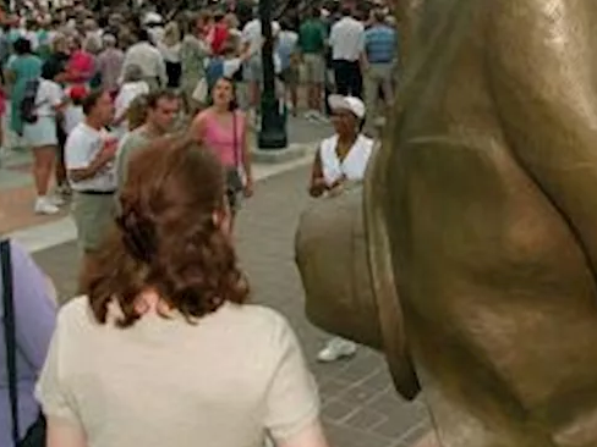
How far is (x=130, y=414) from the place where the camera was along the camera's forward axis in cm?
224

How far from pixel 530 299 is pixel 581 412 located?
0.54ft

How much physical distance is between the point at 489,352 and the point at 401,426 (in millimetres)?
4690

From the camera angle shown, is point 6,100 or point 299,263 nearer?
point 299,263

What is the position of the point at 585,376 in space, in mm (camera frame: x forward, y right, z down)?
(1307, 370, 198)

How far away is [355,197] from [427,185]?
0.32 metres

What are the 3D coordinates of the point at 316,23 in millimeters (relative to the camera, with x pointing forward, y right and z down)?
(16677, 295, -3303)

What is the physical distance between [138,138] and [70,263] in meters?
3.12

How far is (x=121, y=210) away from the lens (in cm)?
232

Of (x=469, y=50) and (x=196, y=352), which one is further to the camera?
(x=196, y=352)

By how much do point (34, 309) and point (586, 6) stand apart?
8.67 feet

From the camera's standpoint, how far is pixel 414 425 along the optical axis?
5.93 meters

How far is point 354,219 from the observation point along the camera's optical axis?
1.59 m

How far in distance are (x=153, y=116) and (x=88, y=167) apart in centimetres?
86

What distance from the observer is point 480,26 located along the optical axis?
122cm

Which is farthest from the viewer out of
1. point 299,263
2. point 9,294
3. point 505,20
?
point 9,294

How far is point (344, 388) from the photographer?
21.3ft

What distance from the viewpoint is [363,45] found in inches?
603

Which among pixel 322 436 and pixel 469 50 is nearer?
pixel 469 50

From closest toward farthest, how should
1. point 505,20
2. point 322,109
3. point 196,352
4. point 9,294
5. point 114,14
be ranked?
point 505,20, point 196,352, point 9,294, point 322,109, point 114,14

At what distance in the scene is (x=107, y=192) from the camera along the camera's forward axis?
788cm

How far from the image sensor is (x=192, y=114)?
10.2 meters

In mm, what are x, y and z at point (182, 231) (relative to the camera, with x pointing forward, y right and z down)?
(2247, -245, 14)
